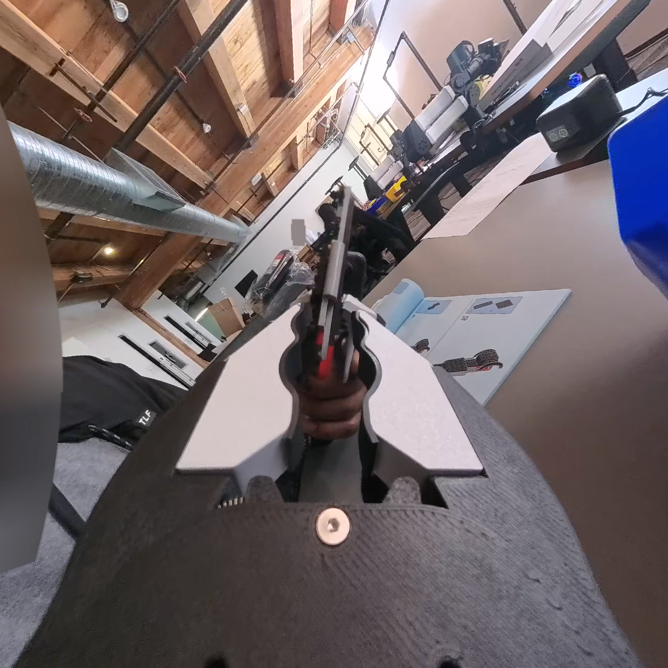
Is the point at (x=538, y=252) less than 10 cm away from where the picture was taken? (yes/no) no
Say whether the point at (x=254, y=441) is located less than 11 cm from the camera that shot this. (yes/no) yes
The point at (x=121, y=71) and the point at (x=90, y=434): which one is nearer to the camera? the point at (x=90, y=434)
From the point at (x=538, y=252), how far is the point at (x=397, y=18)? Use centimeters. approx. 610.8 cm
Compared with the point at (x=244, y=478), is the point at (x=397, y=18) closer to the camera? (yes/no) no
Along the viewing direction, how far away is the point at (x=541, y=249)? Use centimeters. approx. 29.1 cm
